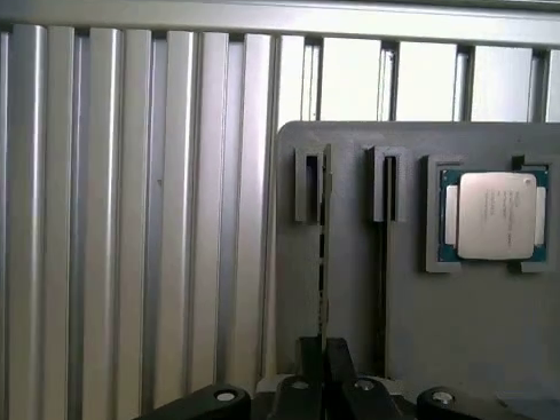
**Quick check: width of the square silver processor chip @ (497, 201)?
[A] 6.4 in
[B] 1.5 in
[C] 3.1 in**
[B] 1.5 in

